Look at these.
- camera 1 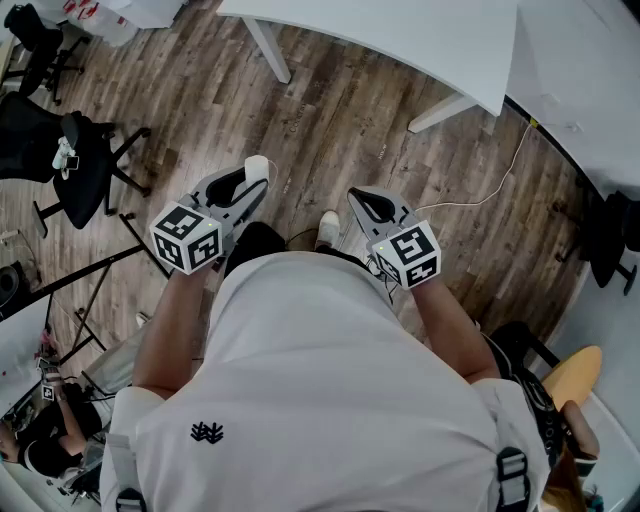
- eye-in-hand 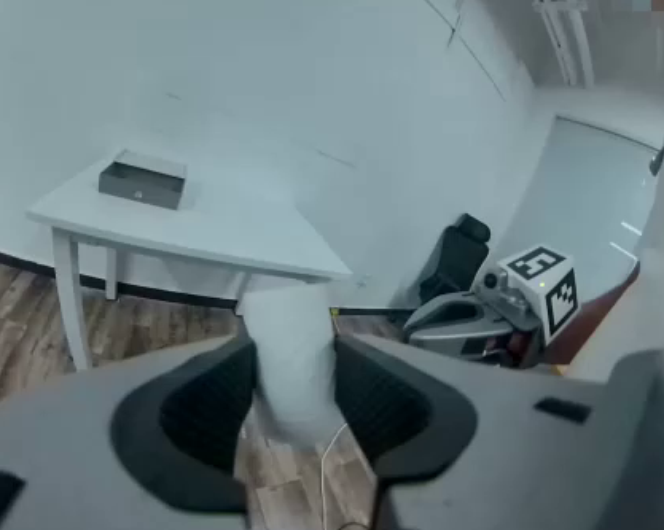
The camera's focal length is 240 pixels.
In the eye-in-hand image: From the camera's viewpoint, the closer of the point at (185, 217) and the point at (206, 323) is the point at (185, 217).
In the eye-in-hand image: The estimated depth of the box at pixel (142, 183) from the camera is 46.4 centimetres.
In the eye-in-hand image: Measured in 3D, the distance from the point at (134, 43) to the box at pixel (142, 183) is 60.6 centimetres.
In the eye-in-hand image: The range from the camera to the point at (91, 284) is 88.1 centimetres.
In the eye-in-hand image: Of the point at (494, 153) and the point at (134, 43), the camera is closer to the point at (134, 43).
